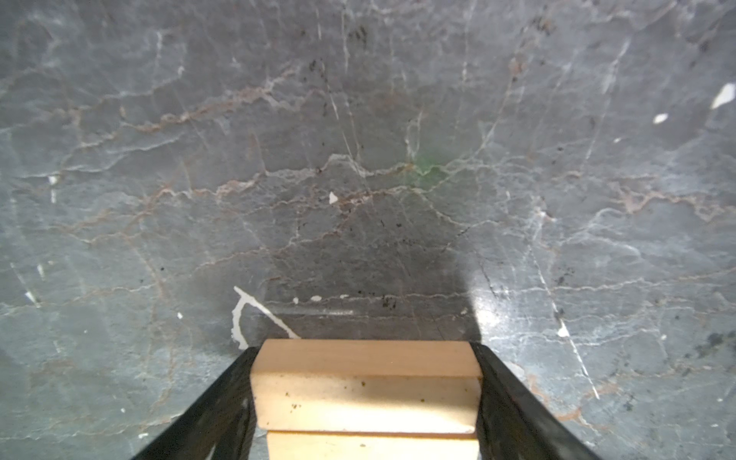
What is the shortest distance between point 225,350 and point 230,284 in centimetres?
2.7

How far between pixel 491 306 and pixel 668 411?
0.089 metres

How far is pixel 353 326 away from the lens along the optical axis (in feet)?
0.307

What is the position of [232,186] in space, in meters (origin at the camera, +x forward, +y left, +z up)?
(0.080, 0.042, 0.009)

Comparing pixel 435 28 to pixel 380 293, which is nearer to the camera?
pixel 435 28

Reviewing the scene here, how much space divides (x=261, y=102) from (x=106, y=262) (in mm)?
76

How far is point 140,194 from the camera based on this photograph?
0.081 m

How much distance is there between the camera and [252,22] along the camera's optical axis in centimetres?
6.7

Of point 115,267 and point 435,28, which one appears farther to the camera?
point 115,267

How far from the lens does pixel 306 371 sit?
83 mm

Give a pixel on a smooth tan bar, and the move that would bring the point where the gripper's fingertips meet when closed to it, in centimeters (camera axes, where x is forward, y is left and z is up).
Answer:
(367,401), offset (-1.0, -0.1, -0.5)

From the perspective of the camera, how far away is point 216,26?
0.222 feet

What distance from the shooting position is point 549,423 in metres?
0.065

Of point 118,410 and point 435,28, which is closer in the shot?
point 435,28

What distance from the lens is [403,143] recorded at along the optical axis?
75 mm

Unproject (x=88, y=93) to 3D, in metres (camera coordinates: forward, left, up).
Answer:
(0.073, 0.079, 0.033)

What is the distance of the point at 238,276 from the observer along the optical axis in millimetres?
89

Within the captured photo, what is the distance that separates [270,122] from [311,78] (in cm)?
1.6
